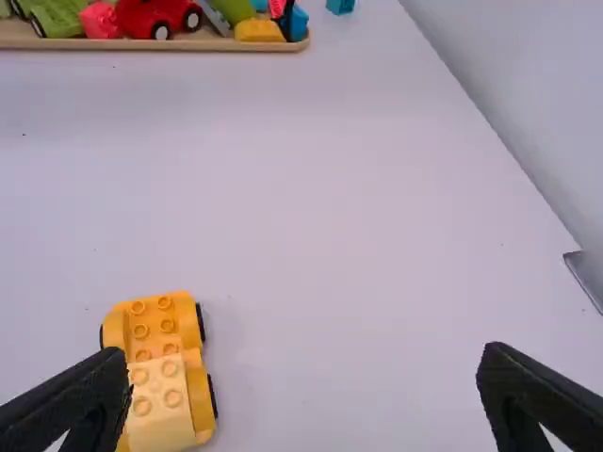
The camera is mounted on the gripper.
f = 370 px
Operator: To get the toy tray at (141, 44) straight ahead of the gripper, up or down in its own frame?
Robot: up
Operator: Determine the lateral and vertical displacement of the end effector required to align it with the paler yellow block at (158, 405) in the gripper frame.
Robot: left: 3.1 inches and down: 3.8 inches
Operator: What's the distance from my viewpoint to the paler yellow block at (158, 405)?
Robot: about 7.7 inches
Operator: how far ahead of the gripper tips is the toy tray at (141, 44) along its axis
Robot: about 15.4 inches
